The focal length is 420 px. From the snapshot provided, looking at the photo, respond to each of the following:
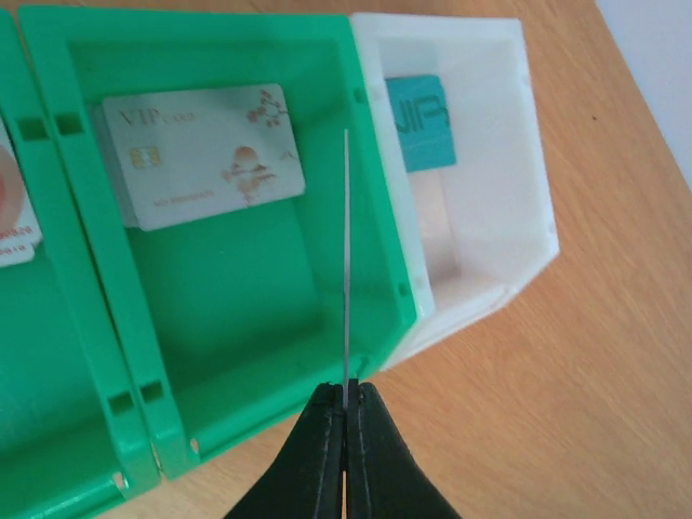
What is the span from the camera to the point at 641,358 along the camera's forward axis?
478 mm

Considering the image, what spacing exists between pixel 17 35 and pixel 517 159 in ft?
0.798

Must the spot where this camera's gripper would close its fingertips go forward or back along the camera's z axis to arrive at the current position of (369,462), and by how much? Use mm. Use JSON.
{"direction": "back", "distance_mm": 34}

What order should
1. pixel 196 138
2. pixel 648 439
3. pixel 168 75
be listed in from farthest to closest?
1. pixel 648 439
2. pixel 196 138
3. pixel 168 75

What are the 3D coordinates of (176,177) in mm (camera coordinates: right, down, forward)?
(-76, -36, 194)

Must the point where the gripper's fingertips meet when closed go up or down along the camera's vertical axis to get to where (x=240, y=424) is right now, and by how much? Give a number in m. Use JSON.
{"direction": "down", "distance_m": 0.043}

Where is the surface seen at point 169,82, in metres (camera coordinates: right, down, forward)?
(-0.076, -0.076, 0.184)

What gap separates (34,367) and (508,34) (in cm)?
29.5

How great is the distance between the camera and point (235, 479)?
236mm

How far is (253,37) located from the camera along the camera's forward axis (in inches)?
6.28

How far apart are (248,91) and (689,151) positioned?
1.814 ft

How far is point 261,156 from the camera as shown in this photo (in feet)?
0.703

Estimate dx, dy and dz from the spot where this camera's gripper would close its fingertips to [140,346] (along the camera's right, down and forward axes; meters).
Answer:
(-0.067, -0.004, 0.043)

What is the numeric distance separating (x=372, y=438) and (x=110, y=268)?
0.106 meters

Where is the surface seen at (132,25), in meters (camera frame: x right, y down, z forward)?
(-0.069, -0.076, 0.138)

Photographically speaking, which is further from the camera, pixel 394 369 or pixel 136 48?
pixel 394 369

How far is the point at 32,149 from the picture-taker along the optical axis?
12.5cm

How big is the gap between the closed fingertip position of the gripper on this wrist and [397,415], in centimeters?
21.8

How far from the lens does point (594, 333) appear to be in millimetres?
426

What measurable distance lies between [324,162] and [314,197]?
24mm

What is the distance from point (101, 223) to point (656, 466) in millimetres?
629

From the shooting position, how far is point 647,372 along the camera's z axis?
484 millimetres

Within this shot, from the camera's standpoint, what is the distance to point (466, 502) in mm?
331

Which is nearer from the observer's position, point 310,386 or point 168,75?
point 168,75

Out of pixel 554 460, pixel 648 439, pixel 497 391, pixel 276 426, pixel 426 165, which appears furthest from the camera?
pixel 648 439

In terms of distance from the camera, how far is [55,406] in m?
0.192

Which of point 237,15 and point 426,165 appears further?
point 426,165
